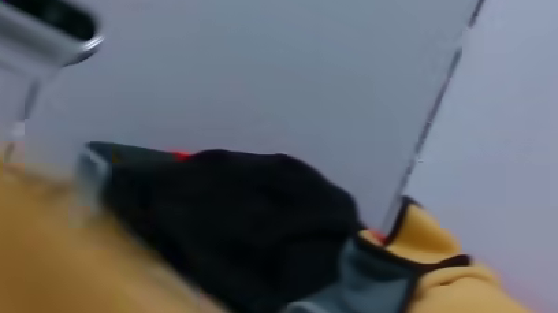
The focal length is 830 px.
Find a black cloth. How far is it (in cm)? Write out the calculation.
Pixel: (255, 228)
Edge pixels: (169, 160), (329, 283)
Apparent size = sqrt((329 - 169)**2 + (283 - 160)**2) = 202 px
Actual size ~ 17.2 cm
Distance from the camera = focal length * actual size / apparent size = 830 * 17.2 / 202 = 70.7 cm
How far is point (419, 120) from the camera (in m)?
0.94
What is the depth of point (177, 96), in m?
0.86
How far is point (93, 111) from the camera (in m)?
0.84
